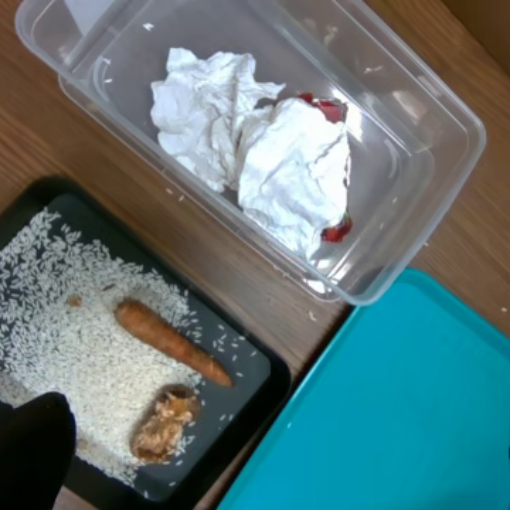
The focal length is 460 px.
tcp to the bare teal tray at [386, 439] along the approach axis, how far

0.268 metres

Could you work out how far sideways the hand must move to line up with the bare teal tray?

right by 0.092 metres

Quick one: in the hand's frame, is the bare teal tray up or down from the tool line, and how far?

down by 0.301 metres

